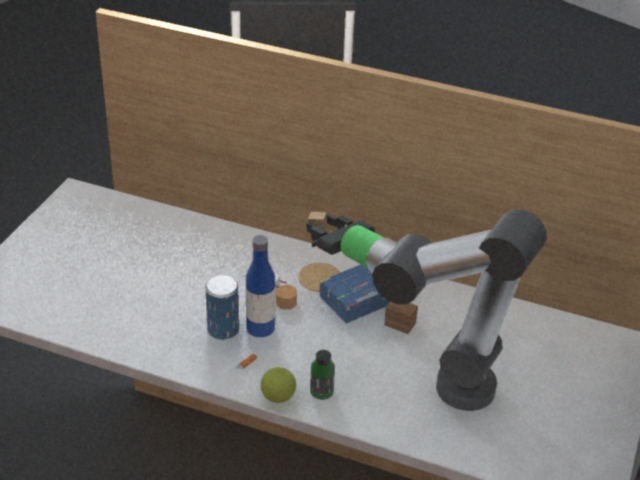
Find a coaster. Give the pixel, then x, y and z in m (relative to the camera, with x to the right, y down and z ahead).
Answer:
[315,275], at (-0.010, 0.077, 2.408)

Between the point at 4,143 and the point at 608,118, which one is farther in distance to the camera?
the point at 608,118

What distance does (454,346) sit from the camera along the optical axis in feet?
6.742

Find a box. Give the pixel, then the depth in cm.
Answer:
(352,293), 230.2 cm

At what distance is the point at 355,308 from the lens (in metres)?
2.283

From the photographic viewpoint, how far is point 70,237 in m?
2.493

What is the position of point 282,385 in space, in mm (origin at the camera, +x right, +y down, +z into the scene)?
(-70, 273, 2075)

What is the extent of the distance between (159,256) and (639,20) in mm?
3687

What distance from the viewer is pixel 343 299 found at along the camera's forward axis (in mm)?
2286

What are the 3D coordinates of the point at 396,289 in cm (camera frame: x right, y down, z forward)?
(13.3, 8.6, 191.9)

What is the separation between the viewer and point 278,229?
2.805 m

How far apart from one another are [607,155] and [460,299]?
435mm

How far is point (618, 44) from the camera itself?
528.1 cm

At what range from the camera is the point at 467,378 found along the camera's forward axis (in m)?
2.065

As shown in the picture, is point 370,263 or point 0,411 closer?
point 370,263

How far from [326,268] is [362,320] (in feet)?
0.585

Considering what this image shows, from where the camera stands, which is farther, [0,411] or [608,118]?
[608,118]

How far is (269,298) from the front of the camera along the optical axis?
2197 millimetres

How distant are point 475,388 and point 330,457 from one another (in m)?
1.201
